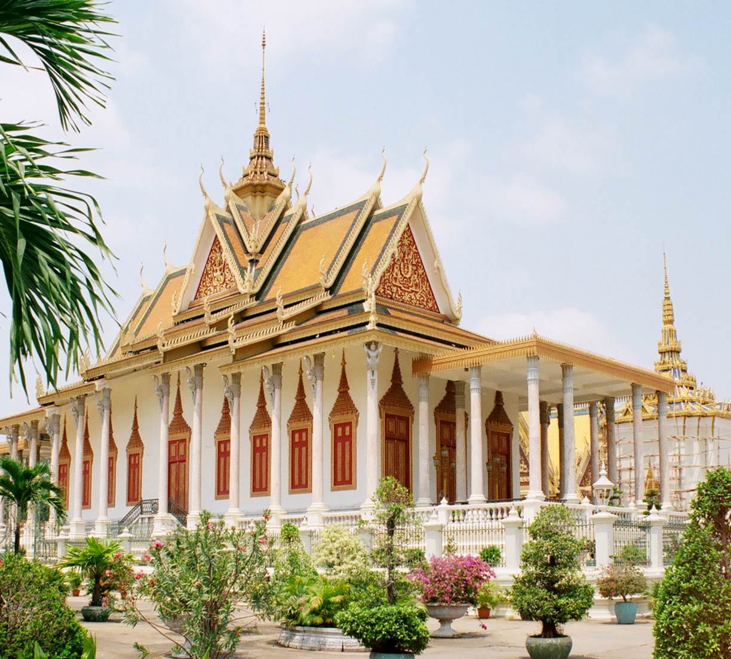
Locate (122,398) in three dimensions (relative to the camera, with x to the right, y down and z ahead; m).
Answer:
(-7.30, 2.08, 29.92)

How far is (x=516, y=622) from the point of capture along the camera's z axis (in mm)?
14773

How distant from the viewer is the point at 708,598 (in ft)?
24.5

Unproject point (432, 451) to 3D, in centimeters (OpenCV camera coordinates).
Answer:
(156, 286, 2330)

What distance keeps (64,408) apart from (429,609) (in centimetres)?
2171

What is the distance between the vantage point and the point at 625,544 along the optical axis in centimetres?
1614

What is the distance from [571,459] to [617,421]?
21743 mm

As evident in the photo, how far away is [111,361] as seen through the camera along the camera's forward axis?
2852cm

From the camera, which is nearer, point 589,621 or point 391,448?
point 589,621

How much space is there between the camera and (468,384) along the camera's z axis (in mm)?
23688

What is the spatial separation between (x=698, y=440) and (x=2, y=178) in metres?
35.8

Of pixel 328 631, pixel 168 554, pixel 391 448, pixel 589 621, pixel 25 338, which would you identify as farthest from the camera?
pixel 391 448

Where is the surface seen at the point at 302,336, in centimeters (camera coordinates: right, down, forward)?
(-146, 17, 2306)

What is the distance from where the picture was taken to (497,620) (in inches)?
598

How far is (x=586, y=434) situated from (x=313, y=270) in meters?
19.6

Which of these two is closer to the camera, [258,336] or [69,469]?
[258,336]

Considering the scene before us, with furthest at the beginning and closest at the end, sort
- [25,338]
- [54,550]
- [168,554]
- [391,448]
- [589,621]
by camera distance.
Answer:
[54,550]
[391,448]
[589,621]
[168,554]
[25,338]

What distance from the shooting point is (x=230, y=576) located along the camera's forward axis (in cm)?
912

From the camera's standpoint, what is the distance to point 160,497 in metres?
26.0

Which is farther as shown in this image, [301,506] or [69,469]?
[69,469]

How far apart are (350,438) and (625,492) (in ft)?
71.1

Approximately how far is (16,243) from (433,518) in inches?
457

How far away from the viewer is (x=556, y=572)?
10656mm
